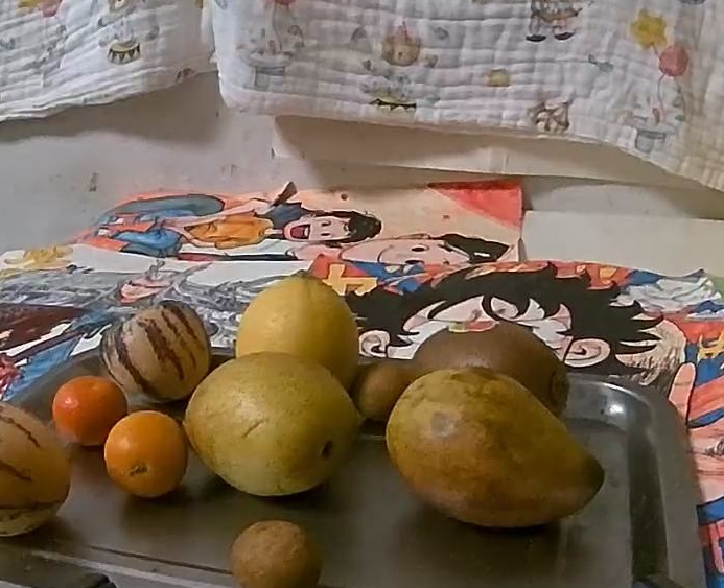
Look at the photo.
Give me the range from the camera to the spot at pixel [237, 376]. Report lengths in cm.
~28.8cm
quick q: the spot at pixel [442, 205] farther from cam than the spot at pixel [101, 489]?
yes
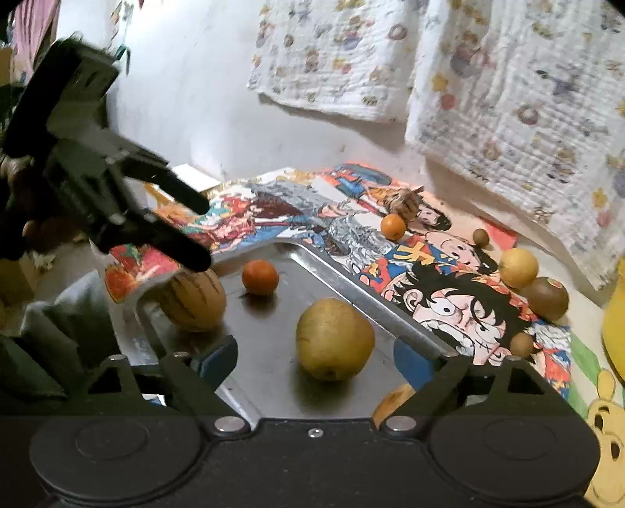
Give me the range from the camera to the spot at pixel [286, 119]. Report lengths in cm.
~69.6cm
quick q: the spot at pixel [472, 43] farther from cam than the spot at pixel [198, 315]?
yes
